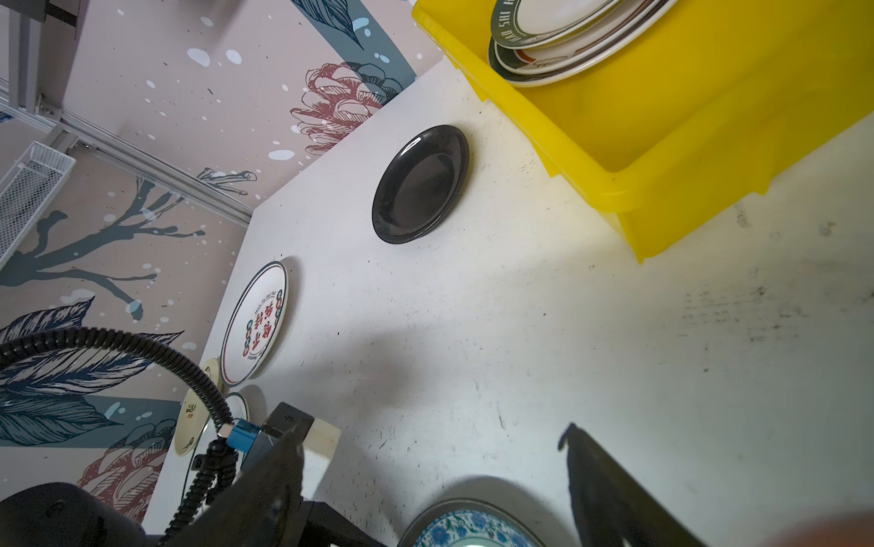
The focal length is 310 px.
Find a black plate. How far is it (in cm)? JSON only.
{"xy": [426, 173], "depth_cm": 38.1}
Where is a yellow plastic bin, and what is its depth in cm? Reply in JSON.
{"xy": [708, 112], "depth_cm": 11.6}
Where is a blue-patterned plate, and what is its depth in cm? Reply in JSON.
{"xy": [459, 523], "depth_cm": 20.5}
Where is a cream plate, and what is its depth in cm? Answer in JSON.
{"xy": [256, 320], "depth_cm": 54.7}
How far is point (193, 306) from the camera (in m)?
0.743
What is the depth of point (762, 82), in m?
0.110
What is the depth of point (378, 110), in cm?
57.7
